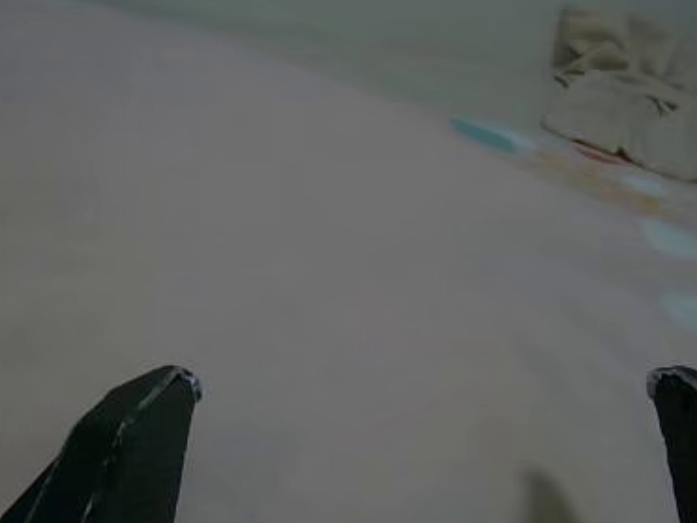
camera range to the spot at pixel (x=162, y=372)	0.107 metres
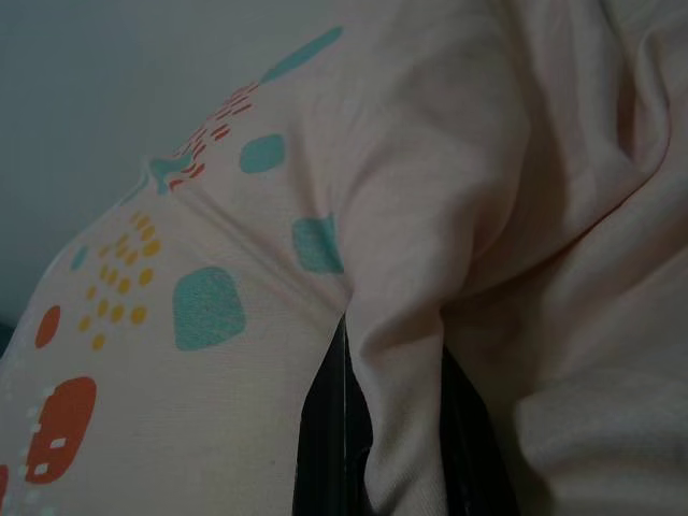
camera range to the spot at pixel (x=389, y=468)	0.067 metres
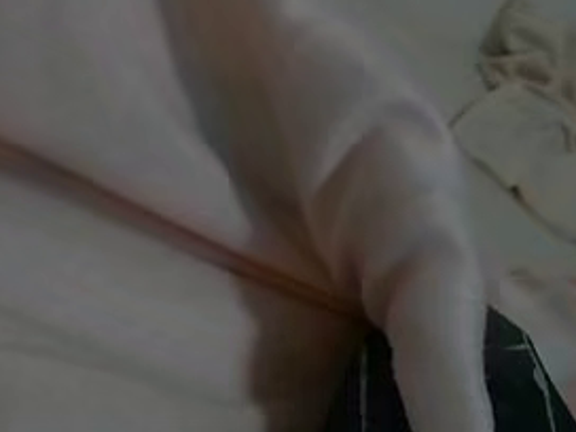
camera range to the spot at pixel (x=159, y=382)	0.088 metres
